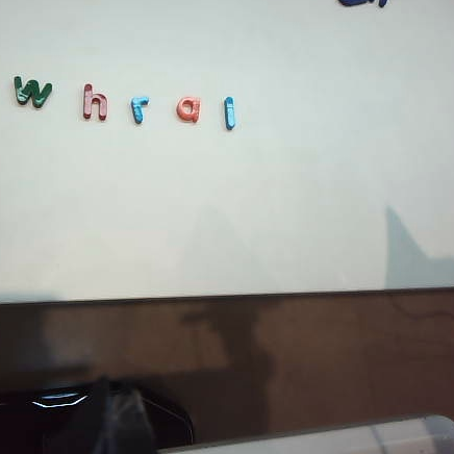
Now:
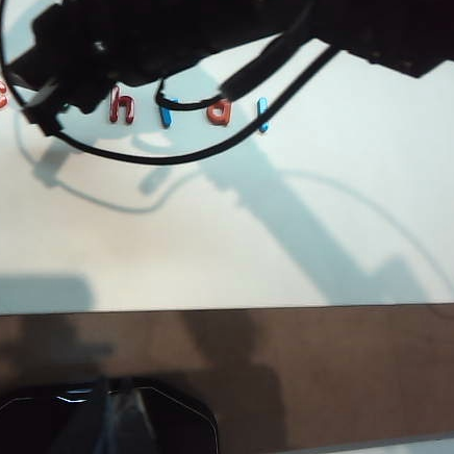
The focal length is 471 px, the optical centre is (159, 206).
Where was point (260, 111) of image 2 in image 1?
[227, 110]
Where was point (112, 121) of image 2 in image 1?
[86, 118]
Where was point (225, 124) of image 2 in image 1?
[194, 121]
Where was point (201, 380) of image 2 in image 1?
[177, 382]
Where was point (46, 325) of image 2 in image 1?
[21, 331]
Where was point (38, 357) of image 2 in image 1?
[12, 363]
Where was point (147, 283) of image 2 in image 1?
[121, 274]
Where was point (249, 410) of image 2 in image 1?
[224, 411]
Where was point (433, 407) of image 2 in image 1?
[402, 403]
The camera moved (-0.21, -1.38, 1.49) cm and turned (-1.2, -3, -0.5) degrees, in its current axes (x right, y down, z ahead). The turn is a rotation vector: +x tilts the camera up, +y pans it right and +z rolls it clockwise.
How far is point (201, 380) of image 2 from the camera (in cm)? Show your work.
Same point in image 1: (177, 382)
Lens distortion: small
With the camera's turn undone = (177, 382) rotated by (1.2, 3, 0.5) degrees = (200, 372)
Parallax in y = 372 - 380 = -8 px, too small to triangulate
Estimated depth ≈ 111.3 cm
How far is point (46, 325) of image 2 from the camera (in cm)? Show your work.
Same point in image 1: (21, 331)
Lens distortion: small
With the camera's turn undone = (21, 331) rotated by (1.2, 3, 0.5) degrees = (47, 318)
Parallax in y = 318 - 325 = -7 px, too small to triangulate
Estimated depth ≈ 109.7 cm
